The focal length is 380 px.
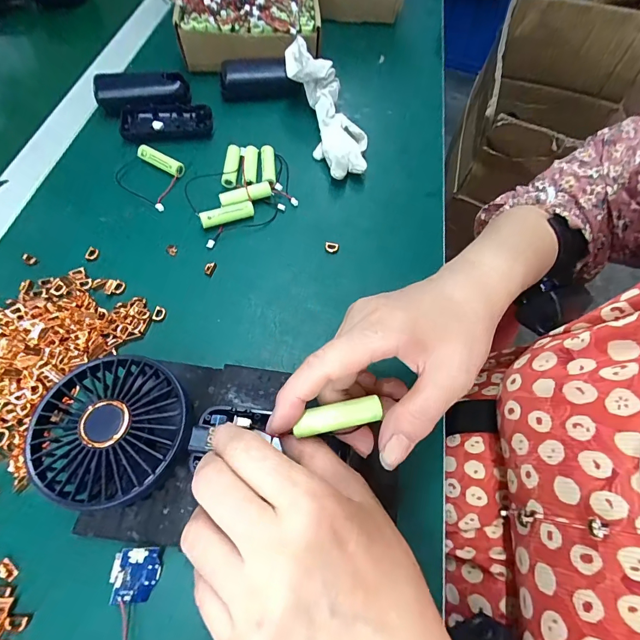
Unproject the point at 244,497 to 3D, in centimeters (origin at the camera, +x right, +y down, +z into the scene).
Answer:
(-3.2, 7.6, 16.2)

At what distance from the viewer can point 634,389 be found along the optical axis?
0.634 feet

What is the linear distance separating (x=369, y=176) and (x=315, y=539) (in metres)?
0.36

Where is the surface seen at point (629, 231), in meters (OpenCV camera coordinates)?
(0.230, -0.066, 0.282)

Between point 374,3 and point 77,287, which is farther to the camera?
point 374,3

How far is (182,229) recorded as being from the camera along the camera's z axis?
355mm

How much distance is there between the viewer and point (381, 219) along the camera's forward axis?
0.39 meters

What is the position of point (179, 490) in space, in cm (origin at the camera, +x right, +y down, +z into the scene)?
(-9.0, 10.9, 24.1)

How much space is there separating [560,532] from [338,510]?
5.38 inches

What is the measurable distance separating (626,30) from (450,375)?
0.89 m

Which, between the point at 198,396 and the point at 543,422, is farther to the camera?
the point at 198,396

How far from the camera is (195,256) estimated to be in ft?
1.13

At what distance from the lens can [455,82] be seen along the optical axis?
1217 mm

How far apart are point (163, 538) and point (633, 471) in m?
0.26

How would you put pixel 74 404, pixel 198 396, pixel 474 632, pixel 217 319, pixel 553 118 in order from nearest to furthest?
pixel 474 632 → pixel 74 404 → pixel 198 396 → pixel 217 319 → pixel 553 118

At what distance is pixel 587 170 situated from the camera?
0.29 metres

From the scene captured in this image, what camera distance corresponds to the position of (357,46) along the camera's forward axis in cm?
49.7

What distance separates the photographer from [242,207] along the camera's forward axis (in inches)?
14.23

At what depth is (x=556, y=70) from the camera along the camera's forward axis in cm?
72.2

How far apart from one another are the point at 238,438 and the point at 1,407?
0.21 metres

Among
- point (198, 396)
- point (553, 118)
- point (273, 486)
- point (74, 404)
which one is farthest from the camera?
point (553, 118)

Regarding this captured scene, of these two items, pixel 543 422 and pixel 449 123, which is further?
pixel 449 123

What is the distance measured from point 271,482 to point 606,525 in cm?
16.7
